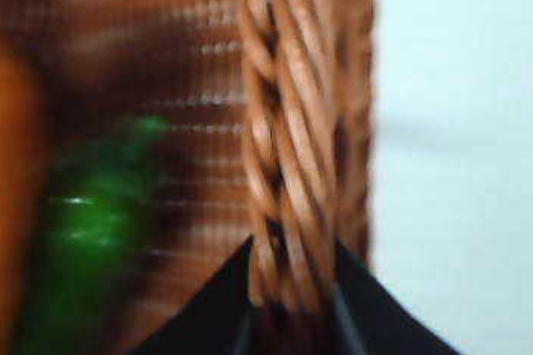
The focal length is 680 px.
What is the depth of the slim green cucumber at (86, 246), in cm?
19.4
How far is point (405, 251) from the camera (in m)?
0.286
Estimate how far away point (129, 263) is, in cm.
20.5
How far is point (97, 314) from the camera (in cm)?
20.2
